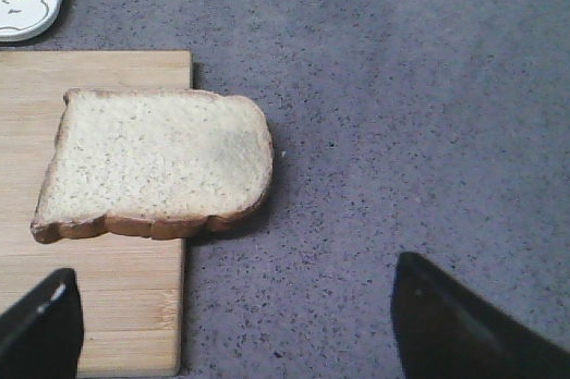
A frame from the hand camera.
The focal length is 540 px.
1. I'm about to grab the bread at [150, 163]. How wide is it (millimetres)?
136 mm.
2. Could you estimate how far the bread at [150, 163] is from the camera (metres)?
0.329 m.
